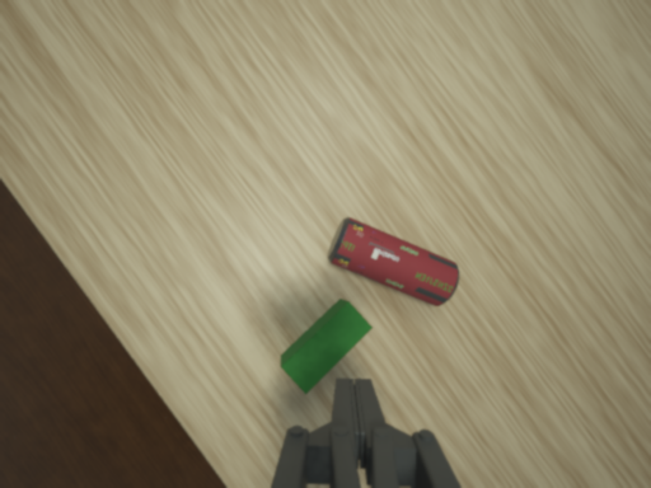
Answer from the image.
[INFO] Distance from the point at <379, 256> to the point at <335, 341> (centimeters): 9
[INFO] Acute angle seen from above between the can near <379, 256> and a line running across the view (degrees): 22
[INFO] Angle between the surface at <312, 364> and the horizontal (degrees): 0
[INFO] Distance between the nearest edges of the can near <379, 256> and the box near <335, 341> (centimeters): 3
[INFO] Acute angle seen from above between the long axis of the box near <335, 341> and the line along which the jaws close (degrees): 44
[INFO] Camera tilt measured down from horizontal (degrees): 80
